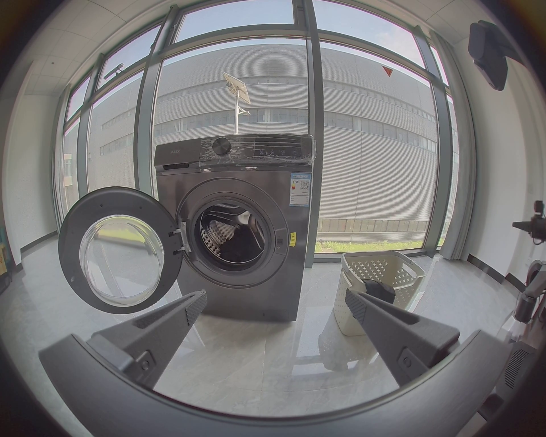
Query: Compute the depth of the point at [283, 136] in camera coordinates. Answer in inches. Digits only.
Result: 17.0
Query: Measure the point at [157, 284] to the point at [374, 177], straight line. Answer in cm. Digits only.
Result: 146.3
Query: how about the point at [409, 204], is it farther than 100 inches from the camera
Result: No
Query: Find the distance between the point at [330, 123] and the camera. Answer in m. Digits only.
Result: 0.923
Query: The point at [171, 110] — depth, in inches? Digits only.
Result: 38.1
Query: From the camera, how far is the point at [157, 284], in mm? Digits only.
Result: 376
